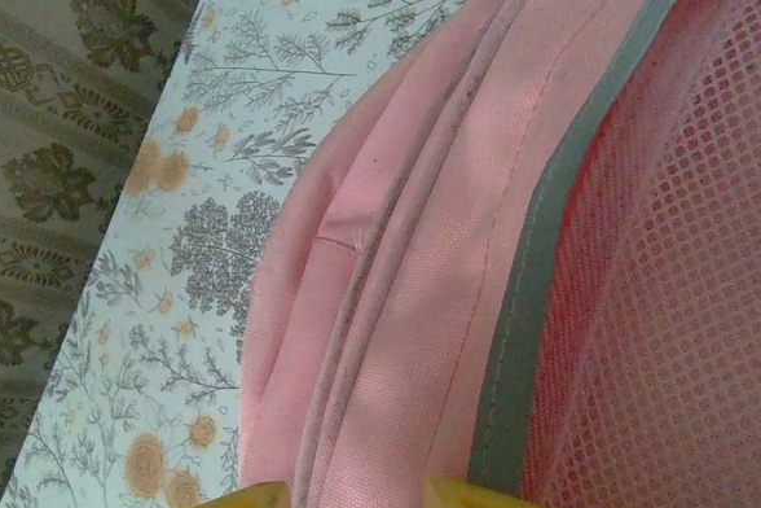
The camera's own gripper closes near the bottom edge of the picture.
**Question:** vertical distance from gripper axis to the student bag at 373,324 (tool frame)?
**Answer:** Up by 16mm.

**Question:** how far is the student bag at 373,324 off the gripper centerline, left or right?
**Answer:** Right by 5mm.

**Question:** Along the gripper's pointing direction, would the student bag at 373,324 lie beyond a 30mm advance? Return a boolean.
**Answer:** True

